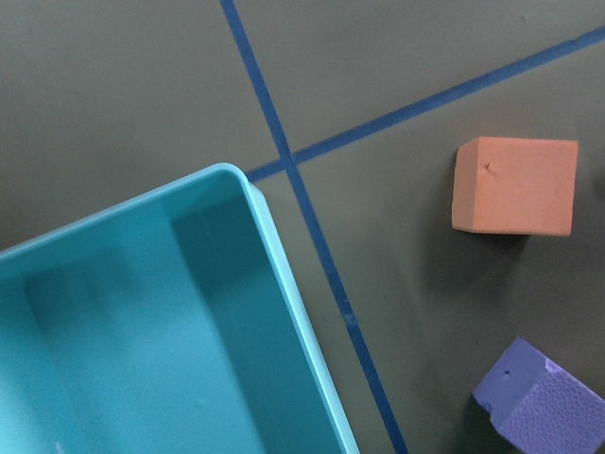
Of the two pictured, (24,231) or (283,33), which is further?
(24,231)

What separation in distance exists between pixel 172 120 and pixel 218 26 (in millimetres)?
85

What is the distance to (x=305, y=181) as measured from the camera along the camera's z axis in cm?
35.6

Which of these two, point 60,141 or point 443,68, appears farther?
point 60,141

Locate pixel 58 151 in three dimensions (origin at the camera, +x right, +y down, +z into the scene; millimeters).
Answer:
(-206, -66, 370)

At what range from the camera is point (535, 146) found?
0.29m

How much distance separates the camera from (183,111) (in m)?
0.36

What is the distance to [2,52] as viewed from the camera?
0.37m

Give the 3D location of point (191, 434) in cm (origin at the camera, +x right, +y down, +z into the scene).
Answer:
(-9.5, 17.4, 37.4)

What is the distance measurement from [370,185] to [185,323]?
191 millimetres

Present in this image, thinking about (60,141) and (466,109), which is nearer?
(466,109)

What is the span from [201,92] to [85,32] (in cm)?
11.0

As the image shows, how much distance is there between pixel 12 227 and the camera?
0.38 metres

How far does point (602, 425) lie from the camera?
0.29m

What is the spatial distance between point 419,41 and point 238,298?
251 mm

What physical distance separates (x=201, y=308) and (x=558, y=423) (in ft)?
0.90

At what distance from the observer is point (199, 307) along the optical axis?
367 mm

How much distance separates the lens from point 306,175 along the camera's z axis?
356 mm

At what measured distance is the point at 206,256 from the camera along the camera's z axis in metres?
0.36

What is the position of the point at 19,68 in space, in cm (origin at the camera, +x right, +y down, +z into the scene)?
(-23.9, -13.6, 36.8)

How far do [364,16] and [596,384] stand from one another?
1.132ft
